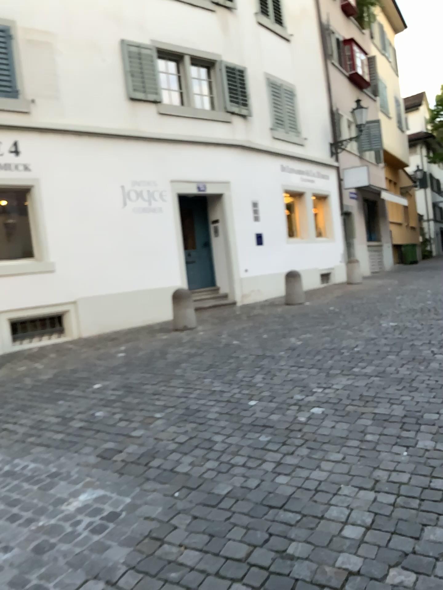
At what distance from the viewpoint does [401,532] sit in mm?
2164

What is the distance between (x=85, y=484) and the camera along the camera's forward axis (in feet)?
9.66

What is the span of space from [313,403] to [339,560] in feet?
6.04

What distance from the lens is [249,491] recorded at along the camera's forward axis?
2.64m

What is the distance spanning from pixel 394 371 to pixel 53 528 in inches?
122

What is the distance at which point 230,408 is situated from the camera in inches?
155

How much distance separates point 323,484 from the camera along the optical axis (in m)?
2.63

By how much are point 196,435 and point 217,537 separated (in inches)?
47.4

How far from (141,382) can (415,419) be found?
2.62 m

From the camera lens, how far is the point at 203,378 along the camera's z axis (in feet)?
15.9

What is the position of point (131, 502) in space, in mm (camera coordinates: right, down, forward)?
(-475, 1144, 2664)

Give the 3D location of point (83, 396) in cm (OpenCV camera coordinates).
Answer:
(-128, 101, 466)

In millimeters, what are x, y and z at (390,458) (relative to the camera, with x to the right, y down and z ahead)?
(962, 967, 2832)

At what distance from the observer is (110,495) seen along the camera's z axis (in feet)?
9.09

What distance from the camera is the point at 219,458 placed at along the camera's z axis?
3.06m

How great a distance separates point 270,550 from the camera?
2133 mm
